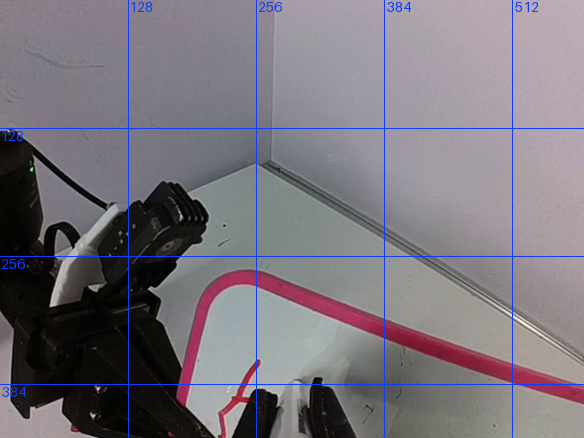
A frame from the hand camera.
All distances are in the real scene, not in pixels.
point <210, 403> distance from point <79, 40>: 47.5 cm
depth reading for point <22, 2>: 31.3 cm
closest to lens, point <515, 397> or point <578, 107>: point <515, 397>
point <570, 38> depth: 28.2 cm
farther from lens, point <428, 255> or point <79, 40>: point <428, 255>
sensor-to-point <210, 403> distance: 15.4 cm
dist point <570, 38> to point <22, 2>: 64.2 cm
